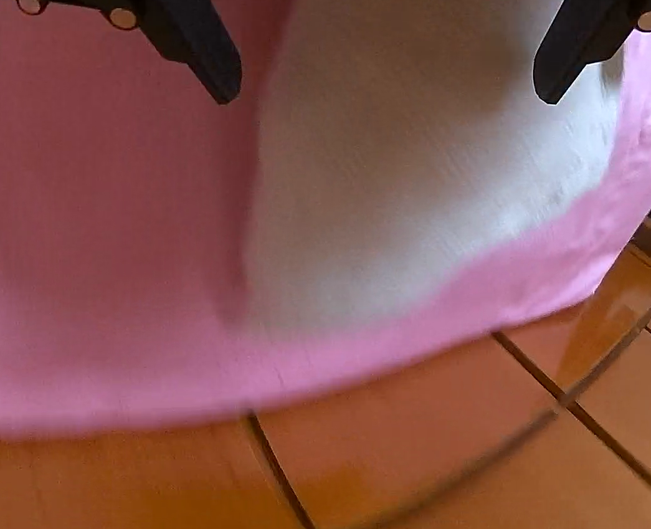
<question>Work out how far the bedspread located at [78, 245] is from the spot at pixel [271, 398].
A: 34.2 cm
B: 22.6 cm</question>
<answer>B</answer>
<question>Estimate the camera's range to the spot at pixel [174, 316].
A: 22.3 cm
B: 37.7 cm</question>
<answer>A</answer>
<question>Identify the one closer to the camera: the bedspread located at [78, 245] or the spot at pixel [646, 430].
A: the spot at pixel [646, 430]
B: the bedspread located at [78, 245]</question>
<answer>B</answer>
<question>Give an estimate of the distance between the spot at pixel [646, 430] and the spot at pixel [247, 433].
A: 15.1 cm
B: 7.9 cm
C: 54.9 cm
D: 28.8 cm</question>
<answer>C</answer>
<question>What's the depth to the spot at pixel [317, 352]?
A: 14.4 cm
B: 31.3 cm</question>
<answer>B</answer>
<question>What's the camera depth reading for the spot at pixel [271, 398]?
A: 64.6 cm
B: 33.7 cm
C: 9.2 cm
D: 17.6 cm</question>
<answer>B</answer>
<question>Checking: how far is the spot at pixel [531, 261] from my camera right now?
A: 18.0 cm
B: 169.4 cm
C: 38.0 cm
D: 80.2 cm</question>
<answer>C</answer>
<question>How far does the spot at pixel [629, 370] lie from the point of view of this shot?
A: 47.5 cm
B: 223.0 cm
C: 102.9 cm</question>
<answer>A</answer>
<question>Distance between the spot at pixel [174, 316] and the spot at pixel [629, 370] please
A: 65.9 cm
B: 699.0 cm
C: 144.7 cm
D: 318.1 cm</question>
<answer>A</answer>
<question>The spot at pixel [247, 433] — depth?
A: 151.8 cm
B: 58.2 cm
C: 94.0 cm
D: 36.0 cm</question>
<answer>D</answer>
